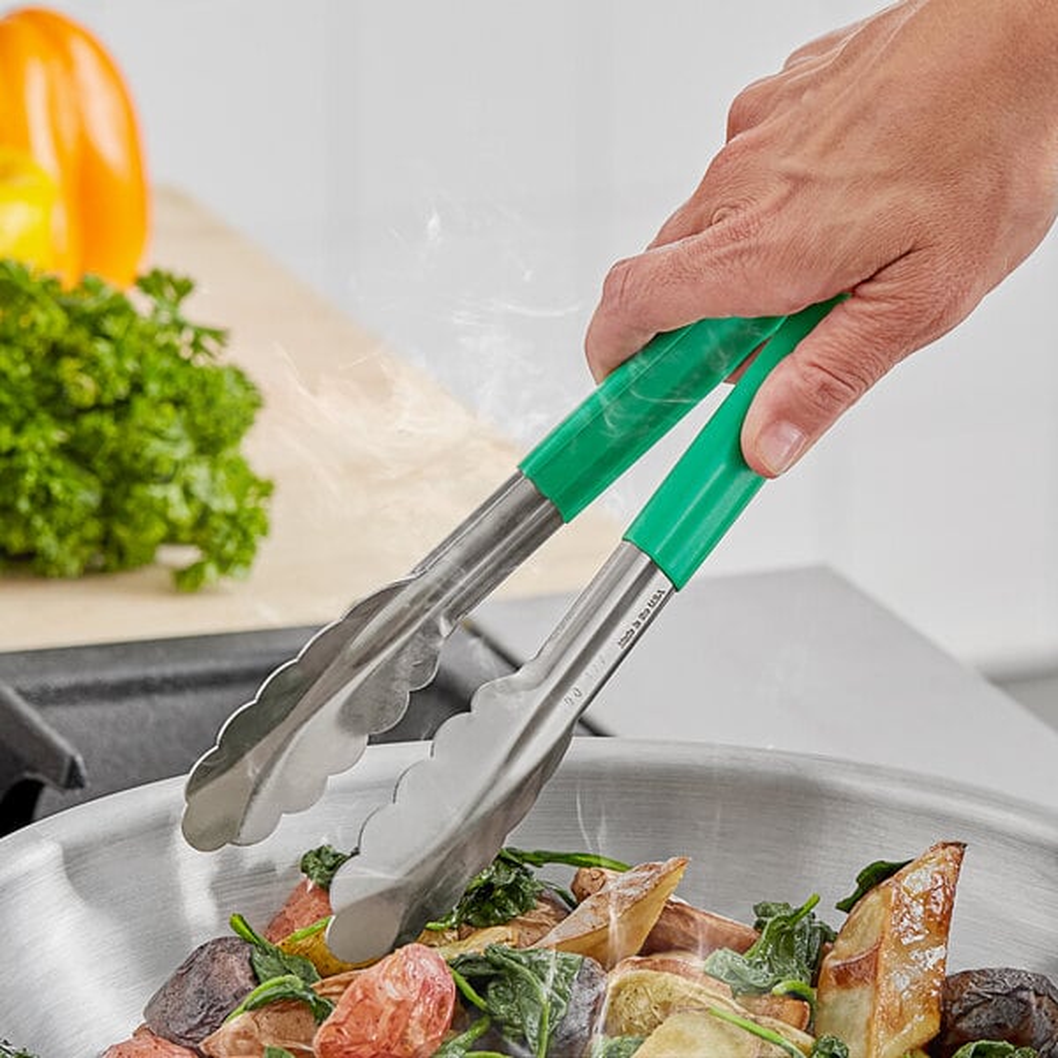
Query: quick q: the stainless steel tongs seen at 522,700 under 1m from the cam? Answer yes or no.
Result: yes
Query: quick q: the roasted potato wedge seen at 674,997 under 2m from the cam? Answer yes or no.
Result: yes
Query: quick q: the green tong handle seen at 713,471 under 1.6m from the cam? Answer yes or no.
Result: yes
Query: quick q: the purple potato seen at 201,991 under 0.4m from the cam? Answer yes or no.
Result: no
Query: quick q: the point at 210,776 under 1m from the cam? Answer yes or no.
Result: yes
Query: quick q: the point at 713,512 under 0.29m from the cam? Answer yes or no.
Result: no
